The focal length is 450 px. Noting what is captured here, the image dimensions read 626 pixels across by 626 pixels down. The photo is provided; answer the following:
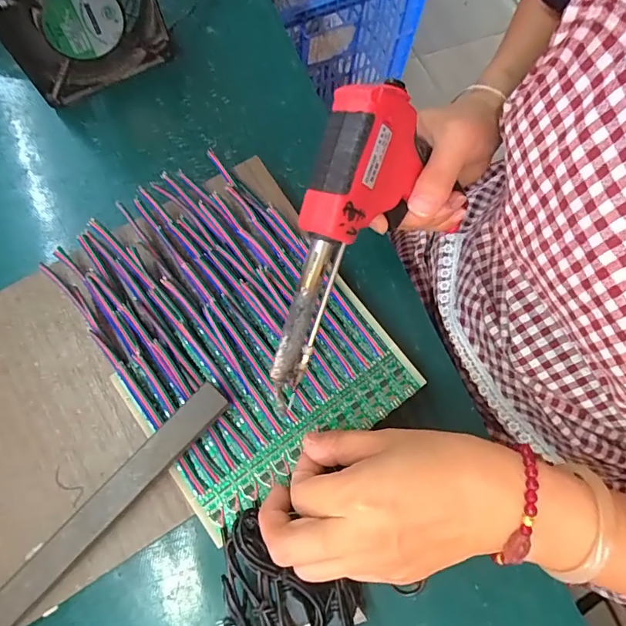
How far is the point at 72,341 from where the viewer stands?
30.9cm

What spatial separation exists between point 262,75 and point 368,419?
0.32m

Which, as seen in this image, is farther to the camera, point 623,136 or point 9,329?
point 9,329

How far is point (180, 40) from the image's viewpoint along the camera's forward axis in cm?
41.2

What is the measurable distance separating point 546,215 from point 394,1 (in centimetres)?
88.9

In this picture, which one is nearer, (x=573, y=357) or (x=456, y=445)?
(x=456, y=445)

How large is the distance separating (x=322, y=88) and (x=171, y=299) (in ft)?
2.92

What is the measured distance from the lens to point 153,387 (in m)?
0.30

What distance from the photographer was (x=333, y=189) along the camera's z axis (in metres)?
0.24

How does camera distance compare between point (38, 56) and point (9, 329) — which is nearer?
point (9, 329)

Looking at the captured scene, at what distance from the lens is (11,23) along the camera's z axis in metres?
0.36

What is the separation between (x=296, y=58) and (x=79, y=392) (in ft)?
1.11

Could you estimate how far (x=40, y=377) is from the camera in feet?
0.99

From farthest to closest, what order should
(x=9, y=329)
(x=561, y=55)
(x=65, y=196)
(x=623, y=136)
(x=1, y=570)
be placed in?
(x=65, y=196), (x=9, y=329), (x=1, y=570), (x=561, y=55), (x=623, y=136)

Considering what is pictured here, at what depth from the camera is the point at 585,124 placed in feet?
0.71

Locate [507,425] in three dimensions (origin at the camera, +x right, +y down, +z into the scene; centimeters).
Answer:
(16.2, 9.4, 37.9)

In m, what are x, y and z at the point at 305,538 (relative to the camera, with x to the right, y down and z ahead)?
(-0.004, 0.115, 0.232)

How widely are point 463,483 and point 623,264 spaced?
0.430ft

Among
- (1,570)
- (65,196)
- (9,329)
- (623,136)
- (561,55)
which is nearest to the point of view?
(623,136)

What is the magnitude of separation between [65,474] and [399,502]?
0.679ft

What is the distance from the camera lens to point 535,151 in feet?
0.82

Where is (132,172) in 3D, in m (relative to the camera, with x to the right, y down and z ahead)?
(-0.152, -0.119, 0.383)

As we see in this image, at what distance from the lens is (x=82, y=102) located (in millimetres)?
400
